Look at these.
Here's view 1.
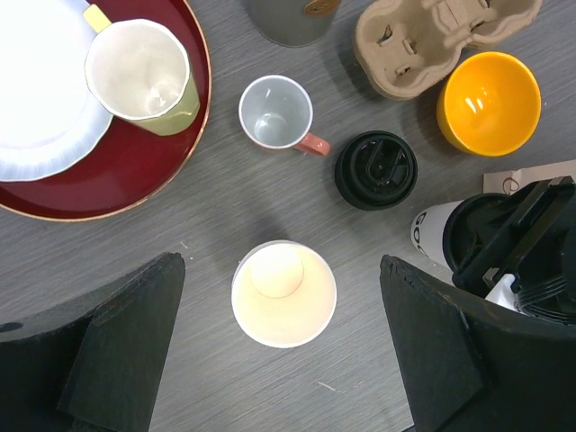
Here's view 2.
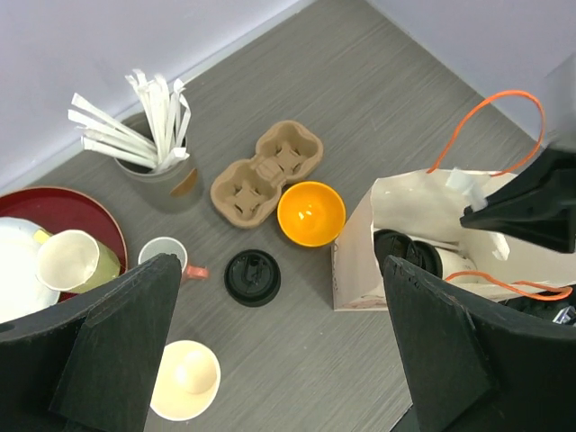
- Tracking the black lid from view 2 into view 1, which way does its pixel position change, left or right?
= right
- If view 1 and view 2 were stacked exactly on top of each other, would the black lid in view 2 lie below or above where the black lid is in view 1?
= below
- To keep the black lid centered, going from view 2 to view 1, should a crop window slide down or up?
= up
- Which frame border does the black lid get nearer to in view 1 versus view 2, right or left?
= right
